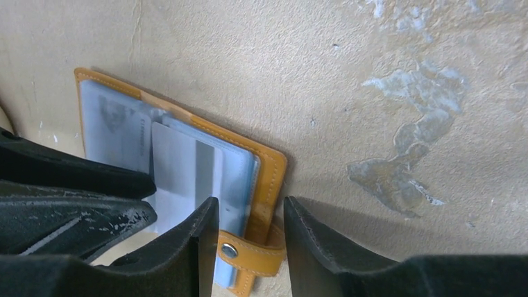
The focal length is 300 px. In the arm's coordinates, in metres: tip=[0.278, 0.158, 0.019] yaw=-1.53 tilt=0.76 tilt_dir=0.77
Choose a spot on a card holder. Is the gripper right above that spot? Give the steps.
Card holder: at (259, 248)
Where the gripper would land: (254, 199)
Offset right in the picture ≈ 0.005 m
Offset up in the picture ≈ -0.025 m
Picture right, in the arm's axes = (cos(yaw), sin(yaw)) = (cos(-1.53), sin(-1.53)) = (0.041, -0.999)
Picture up, in the arm's axes = (-sin(yaw), cos(yaw)) = (0.999, 0.041)
Move = offset right · picture right + offset up · picture up = 0.005 · (0.041, -0.999) + (-0.025) · (0.999, 0.041) = (-0.025, -0.006) m
Target = tip + move = (0.278, 0.158) + (-0.025, -0.006) = (0.253, 0.152) m
Distance to move = √((-0.025)² + (-0.006)²) = 0.026 m
Lined up (within 0.02 m)? 0.026 ≥ 0.02, so no
